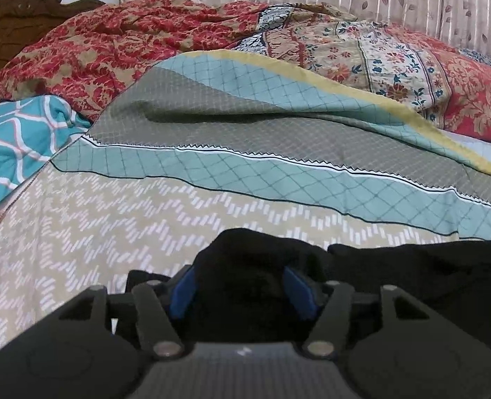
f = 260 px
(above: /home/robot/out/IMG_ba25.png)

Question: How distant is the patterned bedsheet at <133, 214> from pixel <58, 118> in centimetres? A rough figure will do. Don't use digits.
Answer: Thirty-six centimetres

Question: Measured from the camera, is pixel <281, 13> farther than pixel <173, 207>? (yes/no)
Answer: Yes

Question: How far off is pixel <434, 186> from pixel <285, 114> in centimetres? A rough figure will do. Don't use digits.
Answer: Twenty-five centimetres

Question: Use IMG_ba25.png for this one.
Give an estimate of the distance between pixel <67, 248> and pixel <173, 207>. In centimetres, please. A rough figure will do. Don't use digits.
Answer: Twelve centimetres

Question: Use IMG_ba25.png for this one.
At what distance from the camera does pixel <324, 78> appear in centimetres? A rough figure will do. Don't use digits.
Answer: Thirty-nine centimetres

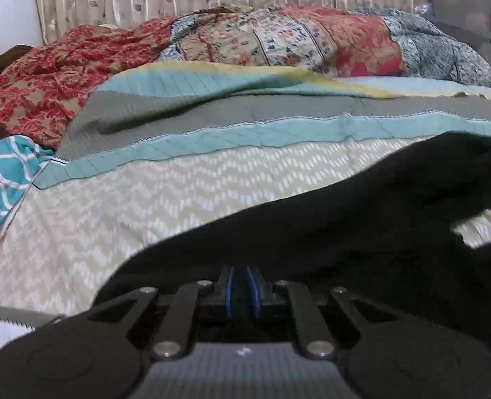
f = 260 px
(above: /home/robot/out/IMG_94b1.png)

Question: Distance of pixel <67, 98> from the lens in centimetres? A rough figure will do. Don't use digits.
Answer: Fifty-three centimetres

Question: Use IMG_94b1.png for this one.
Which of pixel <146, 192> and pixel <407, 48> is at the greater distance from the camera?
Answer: Pixel <407, 48>

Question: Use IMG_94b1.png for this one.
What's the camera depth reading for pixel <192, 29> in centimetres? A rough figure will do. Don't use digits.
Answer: Sixty-six centimetres

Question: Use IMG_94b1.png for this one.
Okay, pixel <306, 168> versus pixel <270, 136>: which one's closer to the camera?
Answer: Pixel <306, 168>

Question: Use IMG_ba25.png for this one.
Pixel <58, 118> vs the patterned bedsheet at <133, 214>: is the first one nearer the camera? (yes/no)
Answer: No

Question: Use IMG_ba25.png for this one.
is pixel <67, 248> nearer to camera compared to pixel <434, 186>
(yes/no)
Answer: Yes

